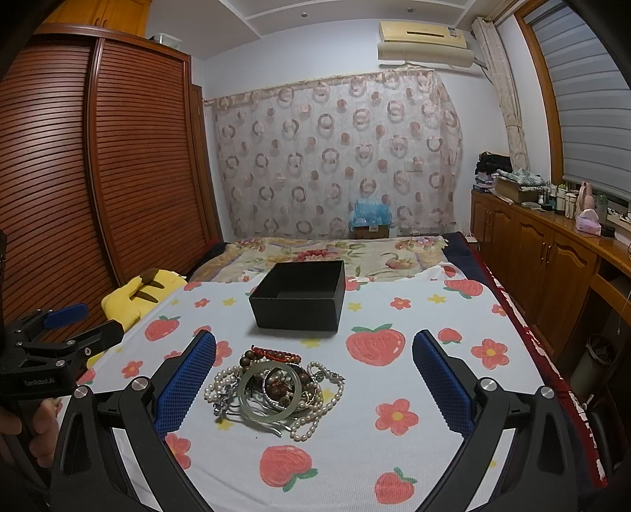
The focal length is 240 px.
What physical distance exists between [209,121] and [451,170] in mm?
2399

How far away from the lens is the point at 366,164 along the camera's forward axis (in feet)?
6.521

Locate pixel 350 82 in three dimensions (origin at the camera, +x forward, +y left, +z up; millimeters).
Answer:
(1681, -318, 1618)

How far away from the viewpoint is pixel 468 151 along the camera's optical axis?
1.704 metres

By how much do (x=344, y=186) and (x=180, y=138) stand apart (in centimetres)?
144.6

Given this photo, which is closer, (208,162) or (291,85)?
(291,85)

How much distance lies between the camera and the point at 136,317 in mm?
574

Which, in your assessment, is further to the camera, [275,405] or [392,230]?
[392,230]

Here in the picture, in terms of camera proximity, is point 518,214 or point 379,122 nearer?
point 518,214

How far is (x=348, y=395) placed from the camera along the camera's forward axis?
0.780 feet

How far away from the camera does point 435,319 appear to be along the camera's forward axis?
327 mm

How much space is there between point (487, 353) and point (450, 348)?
0.177ft

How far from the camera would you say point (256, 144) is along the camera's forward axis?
2.056 meters

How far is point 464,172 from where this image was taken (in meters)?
1.803

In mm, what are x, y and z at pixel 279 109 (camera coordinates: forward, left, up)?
(1889, 326, 1446)

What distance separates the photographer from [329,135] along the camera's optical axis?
193.2 cm

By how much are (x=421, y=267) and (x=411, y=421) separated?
1008mm
